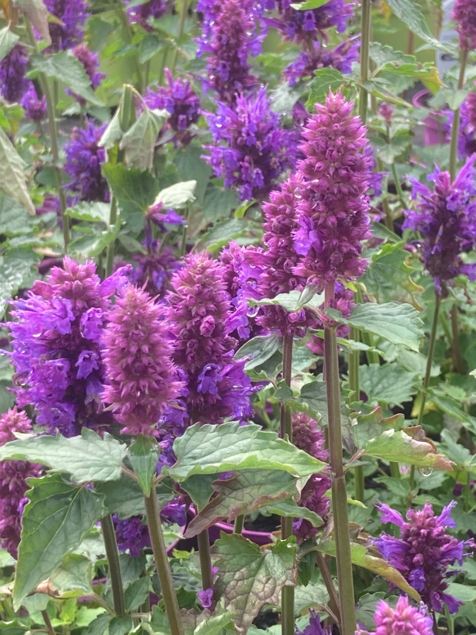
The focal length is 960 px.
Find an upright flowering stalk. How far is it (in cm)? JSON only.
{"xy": [206, 345], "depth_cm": 40.0}
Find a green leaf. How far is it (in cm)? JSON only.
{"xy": [237, 452], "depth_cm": 35.8}
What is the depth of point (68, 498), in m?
0.383
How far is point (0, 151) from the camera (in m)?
0.565
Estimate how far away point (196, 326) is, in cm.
39.6
